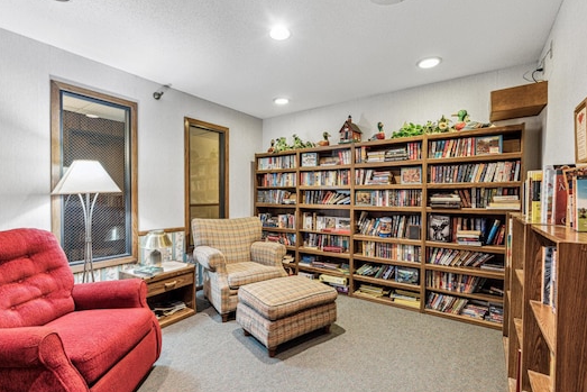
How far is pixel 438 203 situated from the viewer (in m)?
2.82

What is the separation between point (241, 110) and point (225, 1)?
2.28 meters

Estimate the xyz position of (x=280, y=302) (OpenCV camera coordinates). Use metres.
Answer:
(-0.10, 0.79, 2.09)

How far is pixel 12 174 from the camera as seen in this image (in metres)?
2.09

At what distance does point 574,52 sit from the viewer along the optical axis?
153 cm

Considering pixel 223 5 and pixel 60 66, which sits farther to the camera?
pixel 60 66

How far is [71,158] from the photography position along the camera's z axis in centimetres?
243

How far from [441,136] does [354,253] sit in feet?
5.12

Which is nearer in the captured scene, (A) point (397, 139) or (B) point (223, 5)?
(B) point (223, 5)

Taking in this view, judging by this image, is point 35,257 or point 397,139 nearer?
point 35,257

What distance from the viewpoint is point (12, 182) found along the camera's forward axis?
209cm

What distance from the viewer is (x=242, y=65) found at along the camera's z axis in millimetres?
2619

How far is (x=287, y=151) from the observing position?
385cm

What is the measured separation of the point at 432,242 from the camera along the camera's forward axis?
284 centimetres

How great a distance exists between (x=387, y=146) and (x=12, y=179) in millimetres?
3446

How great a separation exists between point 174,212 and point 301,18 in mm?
2374

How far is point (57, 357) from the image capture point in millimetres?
1197

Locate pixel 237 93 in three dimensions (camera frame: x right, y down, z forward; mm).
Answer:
(-667, -1210, 3339)

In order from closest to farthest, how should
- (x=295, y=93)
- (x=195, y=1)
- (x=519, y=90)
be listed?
(x=195, y=1)
(x=519, y=90)
(x=295, y=93)

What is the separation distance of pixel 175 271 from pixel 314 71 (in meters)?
2.30

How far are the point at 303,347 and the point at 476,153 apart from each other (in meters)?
2.32

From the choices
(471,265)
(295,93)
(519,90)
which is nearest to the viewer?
(519,90)

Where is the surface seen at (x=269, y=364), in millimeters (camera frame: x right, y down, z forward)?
(-167, 1183, 1978)
